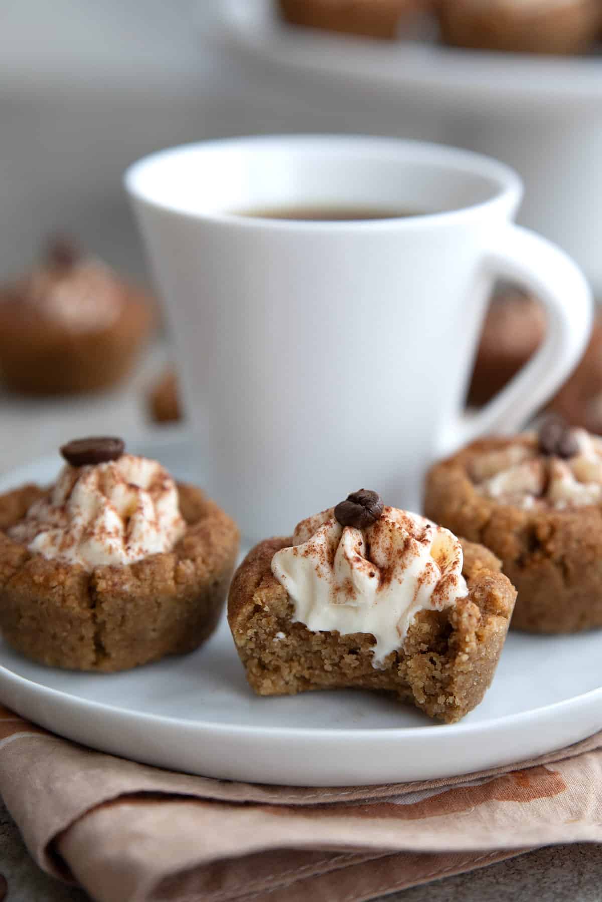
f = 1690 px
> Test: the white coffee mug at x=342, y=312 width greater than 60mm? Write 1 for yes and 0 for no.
1
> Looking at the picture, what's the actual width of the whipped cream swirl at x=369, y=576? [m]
0.032m, roughly.
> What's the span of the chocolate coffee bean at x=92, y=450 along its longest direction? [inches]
About 0.5in.
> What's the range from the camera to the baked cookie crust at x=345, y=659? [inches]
Around 11.7in.
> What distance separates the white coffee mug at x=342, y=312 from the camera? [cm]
Approximately 34.4cm.
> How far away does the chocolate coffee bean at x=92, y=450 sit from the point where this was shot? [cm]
Close to 32.0cm.
